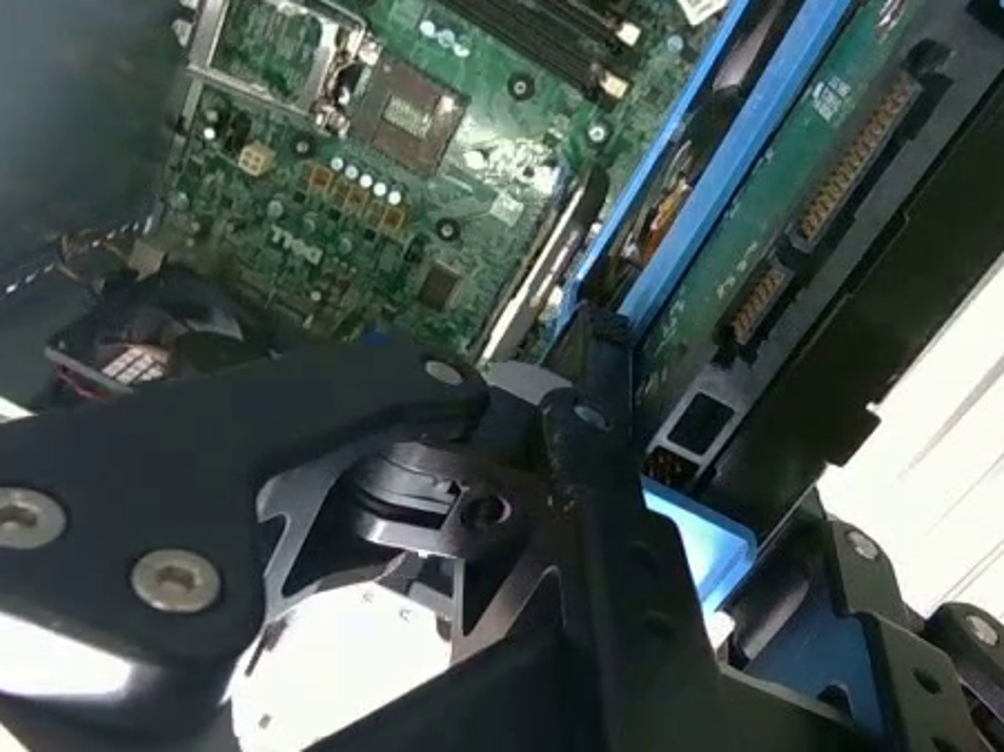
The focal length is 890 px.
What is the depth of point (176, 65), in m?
0.380
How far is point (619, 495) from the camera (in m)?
0.099
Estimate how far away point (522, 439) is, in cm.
11.9
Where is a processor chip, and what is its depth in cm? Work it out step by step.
Pixel: (408, 116)
Opposite edges: (365, 93), (451, 141)
Size in pixels = √((451 − 365)² + (141 − 93)²) = 98 px
True size ≈ 4.2 cm
Depth = focal length × true size ÷ size in pixels = 890 × 4.2 ÷ 98 = 38.1 cm
